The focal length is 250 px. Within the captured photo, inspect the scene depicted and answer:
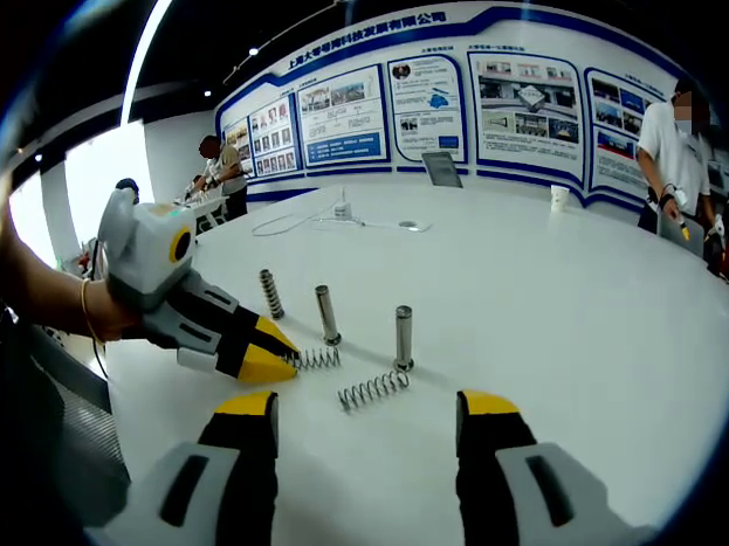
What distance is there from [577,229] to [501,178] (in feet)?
5.136

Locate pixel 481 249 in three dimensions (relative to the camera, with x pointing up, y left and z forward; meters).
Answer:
(0.041, -0.198, 0.383)

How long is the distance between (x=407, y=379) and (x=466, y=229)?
15.57 inches

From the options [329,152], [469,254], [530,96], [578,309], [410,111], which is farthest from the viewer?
[329,152]

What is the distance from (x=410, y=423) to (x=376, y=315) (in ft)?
0.424

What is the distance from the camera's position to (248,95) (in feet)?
8.978

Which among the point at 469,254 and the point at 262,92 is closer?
the point at 469,254

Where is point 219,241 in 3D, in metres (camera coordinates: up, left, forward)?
(0.090, 0.406, 0.600)

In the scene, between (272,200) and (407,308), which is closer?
(407,308)

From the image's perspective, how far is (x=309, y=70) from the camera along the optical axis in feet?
6.918

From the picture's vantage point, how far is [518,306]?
0.237 m

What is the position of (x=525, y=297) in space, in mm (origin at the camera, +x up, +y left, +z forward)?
(-29, -194, 250)

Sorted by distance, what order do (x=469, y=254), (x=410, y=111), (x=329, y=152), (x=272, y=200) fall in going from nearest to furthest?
(x=469, y=254), (x=410, y=111), (x=329, y=152), (x=272, y=200)

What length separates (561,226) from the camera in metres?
0.485

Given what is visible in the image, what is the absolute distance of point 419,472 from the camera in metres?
0.109

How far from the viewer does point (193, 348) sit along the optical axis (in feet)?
0.450

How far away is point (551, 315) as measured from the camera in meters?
0.214

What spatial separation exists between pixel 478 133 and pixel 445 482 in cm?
221.5

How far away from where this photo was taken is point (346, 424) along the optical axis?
0.146 m

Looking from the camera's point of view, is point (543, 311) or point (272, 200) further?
point (272, 200)

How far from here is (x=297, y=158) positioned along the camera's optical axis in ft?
9.349

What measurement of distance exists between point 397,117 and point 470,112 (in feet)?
2.288

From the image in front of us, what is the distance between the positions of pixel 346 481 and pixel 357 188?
3.555 ft
